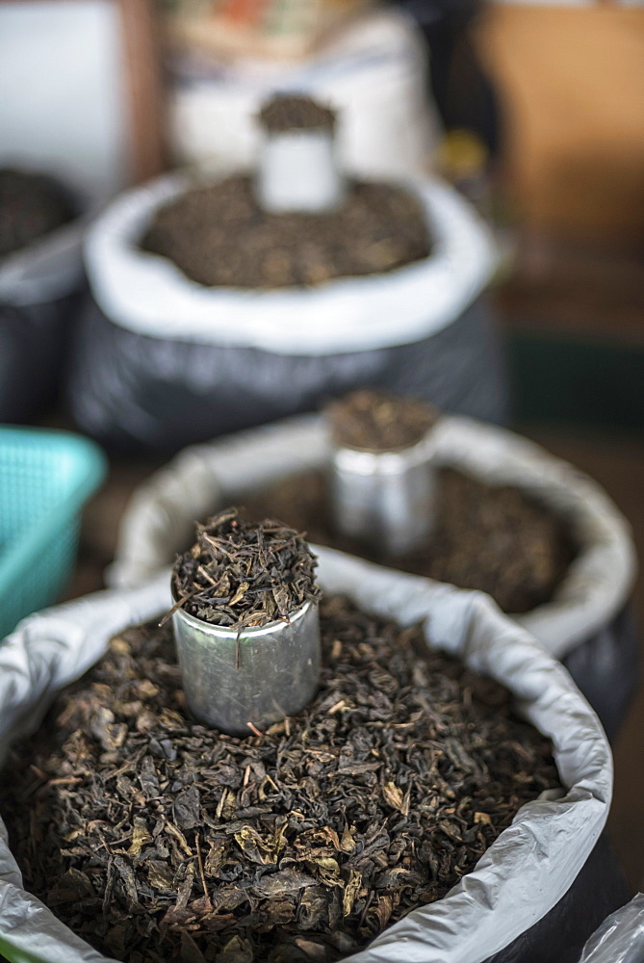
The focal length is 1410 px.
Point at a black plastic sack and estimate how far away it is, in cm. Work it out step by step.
Position in the image: (265, 382)
Opposite edges: (68, 394), (503, 367)
Apparent size = sqrt((503 - 68)^2 + (394 - 367)^2) = 436 px
Actual size: about 39.5 cm
Depth = focal length * actual size / apparent size = 1410 * 39.5 / 436 = 127.7 cm
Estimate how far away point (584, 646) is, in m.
1.026
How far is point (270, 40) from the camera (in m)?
1.586
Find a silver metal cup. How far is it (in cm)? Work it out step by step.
Position in the image: (247, 669)
Opposite edges: (184, 677), (319, 662)
Apparent size = sqrt((319 - 184)^2 + (677 - 662)^2) = 136 px
Actual size: about 8.2 cm
Depth = focal length * actual size / apparent size = 1410 * 8.2 / 136 = 85.0 cm
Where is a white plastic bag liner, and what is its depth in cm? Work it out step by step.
Position in the image: (454, 450)
Opposite edges: (142, 484), (631, 542)
Apparent size = sqrt((631 - 142)^2 + (542 - 484)^2) = 492 px
Actual size: about 39.7 cm
Depth = focal length * actual size / apparent size = 1410 * 39.7 / 492 = 113.8 cm
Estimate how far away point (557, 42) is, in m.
1.862
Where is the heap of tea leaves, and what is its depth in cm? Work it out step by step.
Position in the image: (288, 238)
Opposite edges: (141, 241), (426, 232)
Apparent size = sqrt((426 - 141)^2 + (241 - 232)^2) = 285 px
Actual size: about 26.0 cm
Depth = focal length * actual size / apparent size = 1410 * 26.0 / 285 = 128.6 cm
